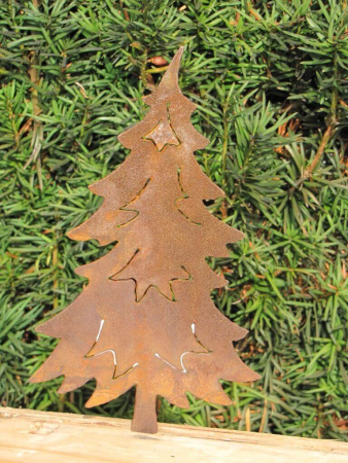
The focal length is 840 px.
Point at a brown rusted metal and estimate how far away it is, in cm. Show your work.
Pixel: (151, 277)
Edge pixels: (136, 428), (182, 48)
Size in pixels = √((182 − 136)² + (428 − 48)²) = 383 px
Physical size ≈ 28.0 cm
Distance from the camera = focal length × physical size ÷ size in pixels = 840 × 28.0 ÷ 383 = 61.4 cm
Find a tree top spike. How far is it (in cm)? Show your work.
Pixel: (168, 79)
Edge pixels: (150, 104), (183, 46)
Size in pixels = √((183 − 150)² + (104 − 46)²) = 67 px
Physical size ≈ 4.7 cm
Distance from the camera = focal length × physical size ÷ size in pixels = 840 × 4.7 ÷ 67 = 58.9 cm
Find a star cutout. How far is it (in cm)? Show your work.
Pixel: (163, 136)
Edge pixels: (150, 132), (179, 142)
Size in pixels = √((179 − 150)² + (142 − 132)²) = 31 px
Physical size ≈ 2.2 cm
Distance from the camera = focal length × physical size ÷ size in pixels = 840 × 2.2 ÷ 31 = 59.6 cm
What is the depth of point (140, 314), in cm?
61.5
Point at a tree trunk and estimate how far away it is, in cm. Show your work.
Pixel: (144, 412)
Edge pixels: (143, 388), (145, 431)
Size in pixels = √((145 − 143)² + (431 − 388)²) = 43 px
Physical size ≈ 3.2 cm
Distance from the camera = focal length × physical size ÷ size in pixels = 840 × 3.2 ÷ 43 = 62.5 cm
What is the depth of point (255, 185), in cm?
67.6
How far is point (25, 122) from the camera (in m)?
0.72
